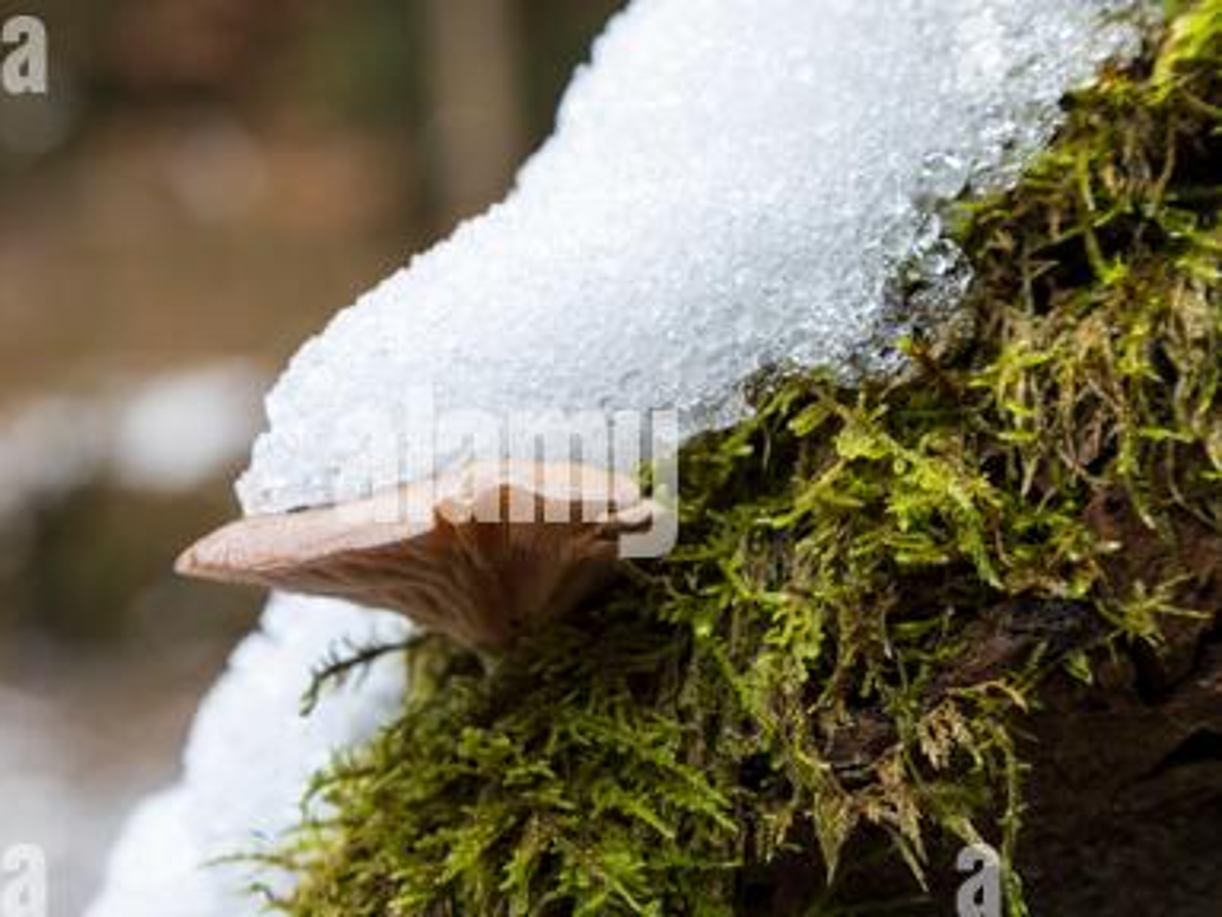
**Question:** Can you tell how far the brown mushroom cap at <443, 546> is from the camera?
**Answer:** 24.0 cm.

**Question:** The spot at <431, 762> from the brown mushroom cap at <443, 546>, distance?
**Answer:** 3.1 cm.

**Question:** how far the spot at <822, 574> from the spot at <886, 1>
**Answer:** 6.2 cm.

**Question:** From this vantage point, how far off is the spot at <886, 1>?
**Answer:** 24.8 cm.

